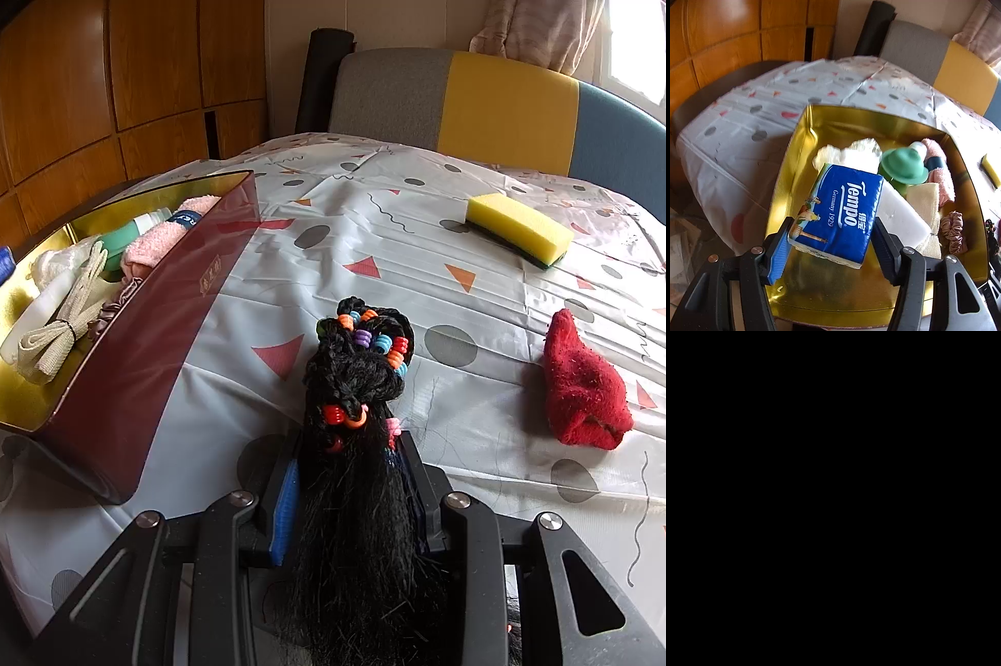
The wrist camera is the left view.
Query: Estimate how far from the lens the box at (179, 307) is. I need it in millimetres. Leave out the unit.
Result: 147
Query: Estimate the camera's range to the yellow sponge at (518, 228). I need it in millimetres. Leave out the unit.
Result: 242
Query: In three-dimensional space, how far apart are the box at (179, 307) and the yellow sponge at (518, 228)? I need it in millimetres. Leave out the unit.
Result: 278
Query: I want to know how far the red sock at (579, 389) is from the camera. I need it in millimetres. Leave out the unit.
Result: 108
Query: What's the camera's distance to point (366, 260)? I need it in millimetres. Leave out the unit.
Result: 227
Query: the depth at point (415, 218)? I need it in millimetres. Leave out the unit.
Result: 293
